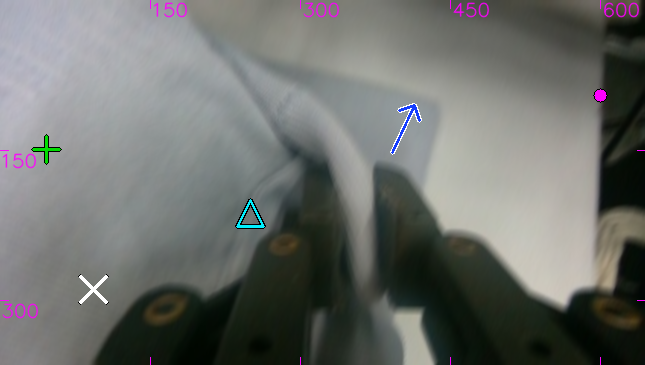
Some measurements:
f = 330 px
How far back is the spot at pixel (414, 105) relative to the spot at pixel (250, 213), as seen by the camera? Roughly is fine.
3 cm.
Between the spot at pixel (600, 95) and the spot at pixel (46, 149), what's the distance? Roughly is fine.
24 cm.
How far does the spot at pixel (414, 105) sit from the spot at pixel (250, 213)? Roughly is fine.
9 cm.
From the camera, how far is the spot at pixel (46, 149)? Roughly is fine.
11 cm.
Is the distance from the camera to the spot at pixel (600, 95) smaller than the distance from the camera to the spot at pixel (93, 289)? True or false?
False.
